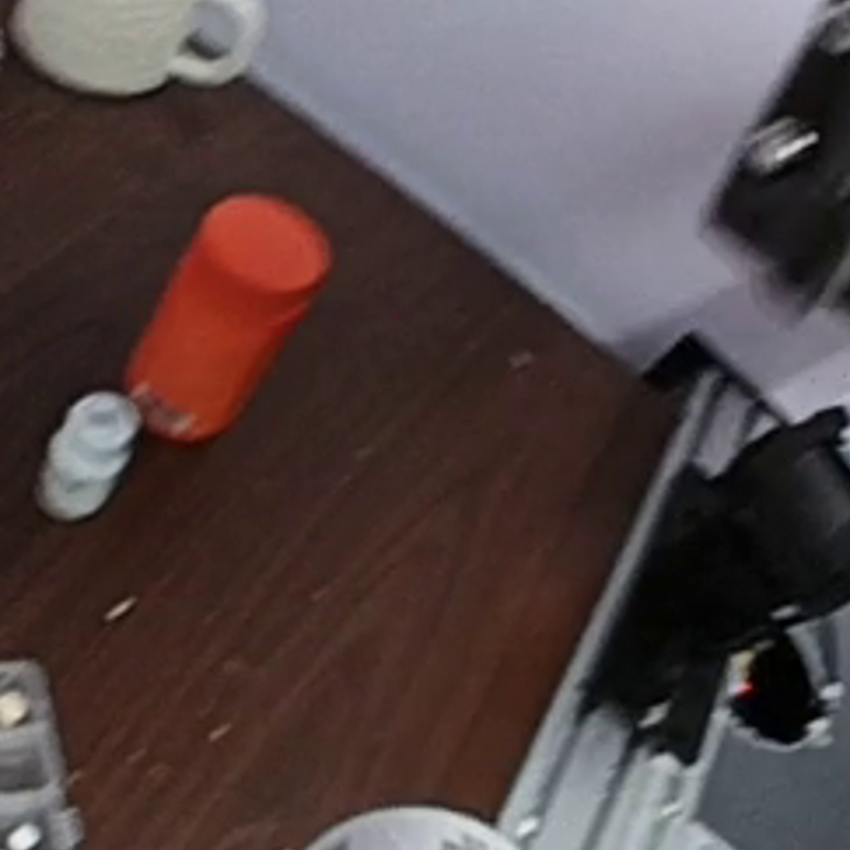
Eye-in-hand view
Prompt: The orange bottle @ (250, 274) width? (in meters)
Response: My estimate is 0.050 meters.

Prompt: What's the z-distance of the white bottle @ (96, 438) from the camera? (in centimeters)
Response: About 44.7 centimeters.

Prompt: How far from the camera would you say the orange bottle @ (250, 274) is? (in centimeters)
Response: Maybe 44.6 centimeters.

